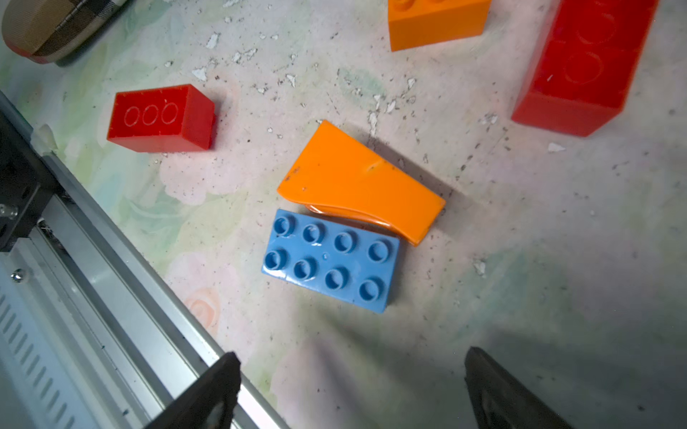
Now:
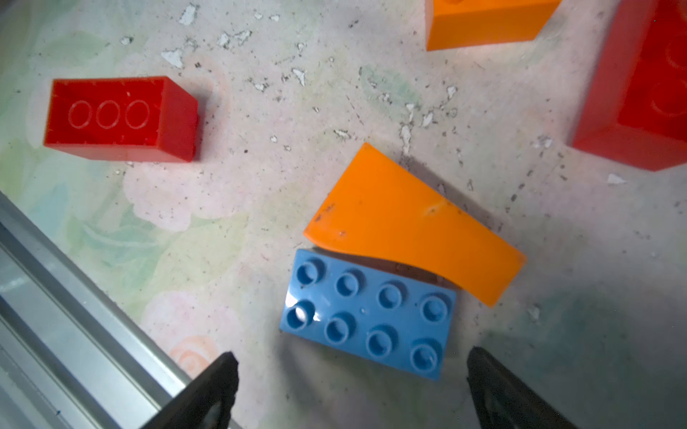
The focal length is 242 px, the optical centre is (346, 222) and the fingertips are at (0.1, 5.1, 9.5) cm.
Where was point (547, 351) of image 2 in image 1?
[492, 301]
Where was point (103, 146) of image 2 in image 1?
[145, 137]
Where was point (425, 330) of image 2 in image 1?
[371, 269]
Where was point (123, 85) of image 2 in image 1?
[161, 93]
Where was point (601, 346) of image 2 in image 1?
[542, 297]
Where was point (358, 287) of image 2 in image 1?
[319, 235]
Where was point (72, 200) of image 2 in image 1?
[123, 184]
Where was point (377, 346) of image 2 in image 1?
[332, 282]
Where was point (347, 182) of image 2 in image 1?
[310, 149]
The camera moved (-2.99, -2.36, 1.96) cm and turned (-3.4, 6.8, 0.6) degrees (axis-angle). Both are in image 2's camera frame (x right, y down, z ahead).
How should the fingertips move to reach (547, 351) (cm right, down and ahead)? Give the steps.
In image 1: (492, 301)
Lens distortion: small
Corrected for the turn = (492, 301) rotated by (3.4, -6.8, -0.6) degrees = (454, 280)
Parallax in x = 454 - 547 = -93 px
Pixels from centre = 454 - 346 = 108 px
Depth = (focal length × move right - pixels from centre × move ahead) / parallax = (242 × (-2.99) - 108 × 1.96) / (-93) = (-723.58 - 211.68) / (-93) = -935.26 / (-93) = 10.1 cm
Right of the camera ≈ 8.4 cm
Down from the camera ≈ 5.0 cm
From the fingertips = (right, down, depth) - fingertips = (8.4, 5.0, 10.1) - (0.1, 5.1, 9.5) = (8.3, -0.1, 0.6) cm
Would closing now pinch that exact spot? no
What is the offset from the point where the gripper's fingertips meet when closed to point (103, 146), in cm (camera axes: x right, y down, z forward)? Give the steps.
In image 1: (145, 137)
Lens distortion: small
Corrected for the turn = (145, 137) rotated by (3.4, -6.8, -0.6) degrees = (84, 112)
Parallax in y = 112 - 146 = -34 px
Pixels from centre = 112 - 222 = -110 px
Depth = (focal length × move down - pixels from centre × move ahead) / parallax = (242 × (-2.36) - (-110) × 1.96) / (-34) = (-571.12 - (-215.6)) / (-34) = -355.52 / (-34) = 10.5 cm
Right of the camera ≈ -10.6 cm
Down from the camera ≈ -3.1 cm
From the fingertips = (right, down, depth) - fingertips = (-10.6, -3.1, 10.5) - (0.1, 5.1, 9.5) = (-10.7, -8.2, 1.0) cm
Would closing now pinch that exact spot? no
